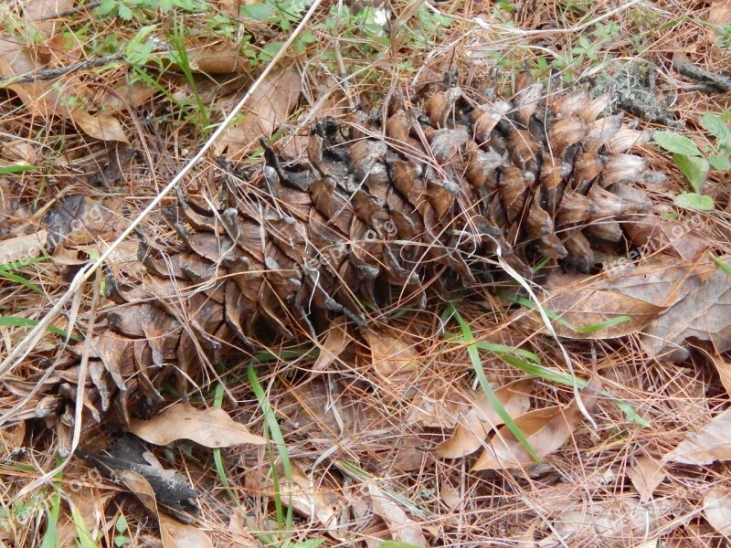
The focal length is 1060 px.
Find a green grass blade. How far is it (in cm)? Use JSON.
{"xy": [280, 448], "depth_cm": 30.4}
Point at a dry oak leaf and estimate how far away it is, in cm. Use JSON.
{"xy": [590, 309], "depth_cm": 32.1}
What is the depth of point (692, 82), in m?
0.373
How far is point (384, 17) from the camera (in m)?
0.372
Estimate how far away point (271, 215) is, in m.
0.301
